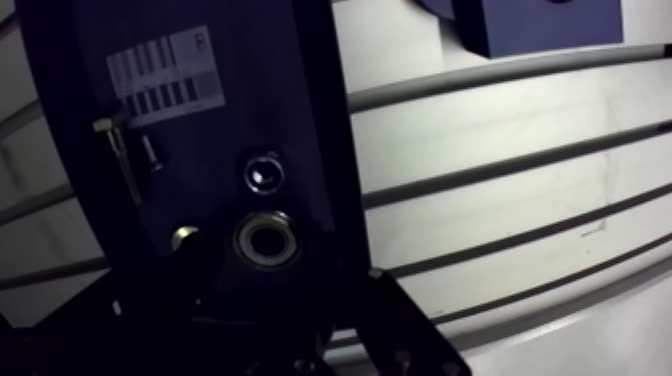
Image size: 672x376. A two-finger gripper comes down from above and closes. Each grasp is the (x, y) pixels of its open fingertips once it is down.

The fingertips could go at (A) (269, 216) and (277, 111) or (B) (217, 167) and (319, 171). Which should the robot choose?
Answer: B

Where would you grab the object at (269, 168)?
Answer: [[223, 153], [310, 178]]

